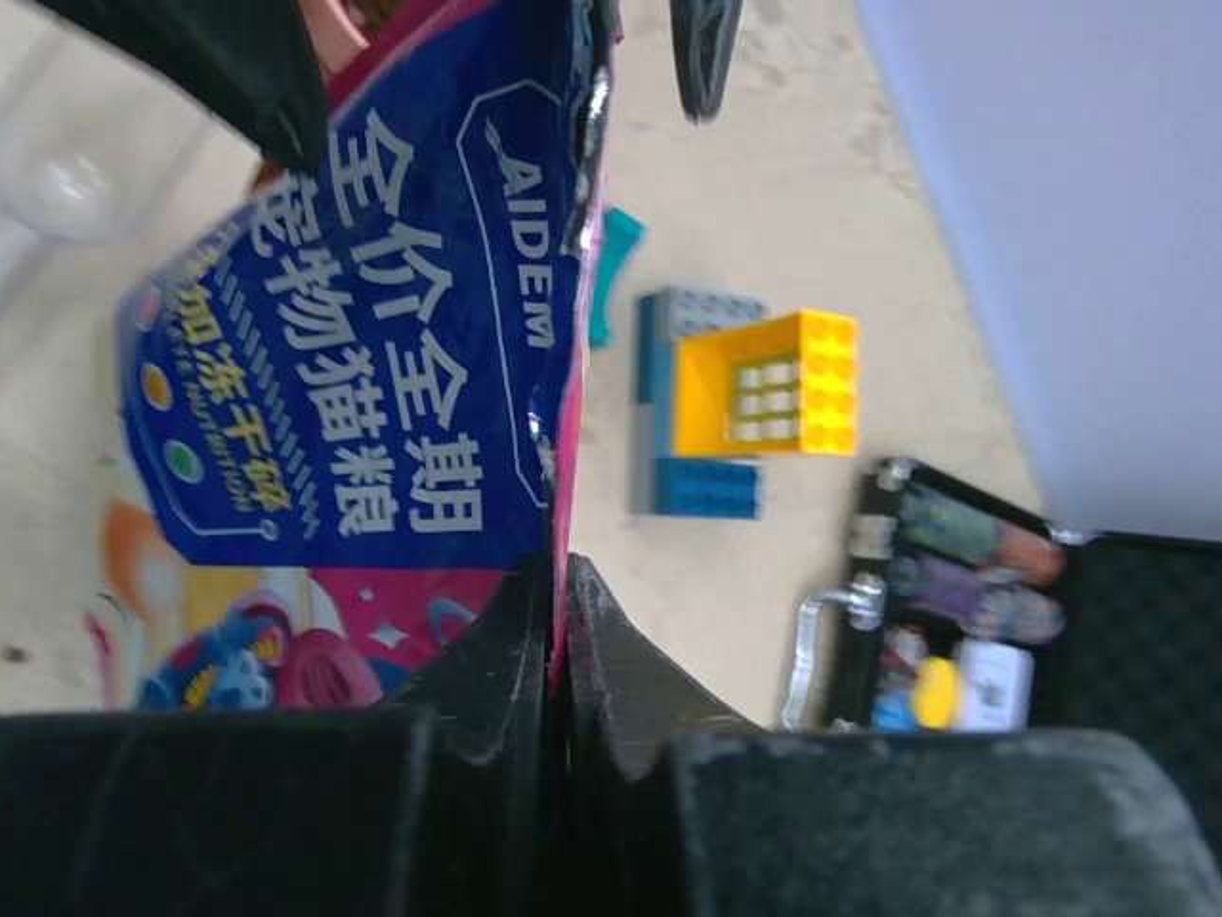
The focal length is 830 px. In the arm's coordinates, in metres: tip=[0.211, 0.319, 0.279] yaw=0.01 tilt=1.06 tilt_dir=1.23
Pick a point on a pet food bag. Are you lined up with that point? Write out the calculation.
Pet food bag: at (348, 342)
Where the gripper would land if lowered vertically: (248, 601)
Error right in the picture: about -0.032 m (measured parallel to the ground, though from here the point appears right of the landing spot)
Error up in the picture: about 0.050 m
Picture right, in the arm's axes = (cos(yaw), sin(yaw)) = (cos(0.01), sin(0.01)) = (1.000, 0.010)
Picture up, in the arm's axes = (-sin(yaw), cos(yaw)) = (-0.010, 1.000)
Move = error right * picture right + error up * picture up = -0.032 * (1.000, 0.010) + 0.050 * (-0.010, 1.000) = (-0.033, 0.050) m
Target = tip + move = (0.211, 0.319) + (-0.033, 0.050) = (0.178, 0.369) m
Length of the move = sqrt((-0.033)^2 + 0.050^2) = 0.060 m
Lined up (within 0.02 m)? 0.060 >= 0.02, so no
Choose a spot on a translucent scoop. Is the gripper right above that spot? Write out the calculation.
Translucent scoop: at (90, 125)
Where the gripper would land if lowered vertically: (248, 601)
Error right in the picture: about -0.078 m
Error up in the picture: about 0.198 m
Picture right, in the arm's axes = (cos(yaw), sin(yaw)) = (cos(0.01), sin(0.01)) = (1.000, 0.010)
Picture up, in the arm's axes = (-sin(yaw), cos(yaw)) = (-0.010, 1.000)
Move = error right * picture right + error up * picture up = -0.078 * (1.000, 0.010) + 0.198 * (-0.010, 1.000) = (-0.080, 0.197) m
Target = tip + move = (0.211, 0.319) + (-0.080, 0.197) = (0.131, 0.516) m
Length of the move = sqrt((-0.080)^2 + 0.197^2) = 0.213 m
Lined up (within 0.02 m)? 0.213 >= 0.02, so no
